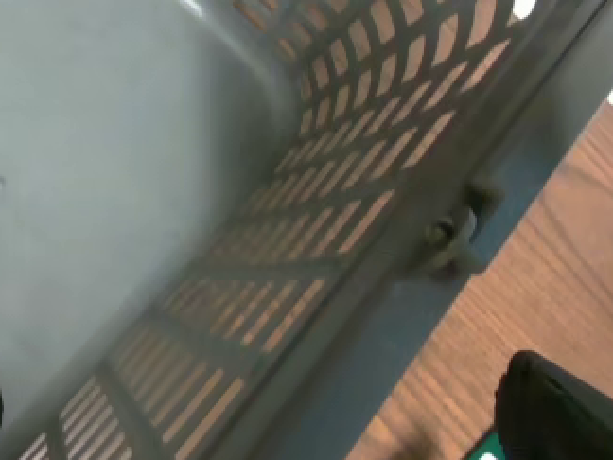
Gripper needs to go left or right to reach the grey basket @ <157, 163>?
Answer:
left
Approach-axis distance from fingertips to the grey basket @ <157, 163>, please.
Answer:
27.9 centimeters along the approach axis.
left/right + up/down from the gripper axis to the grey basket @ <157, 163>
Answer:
The gripper should go 5.5 centimeters to the left and 9.6 centimeters down.
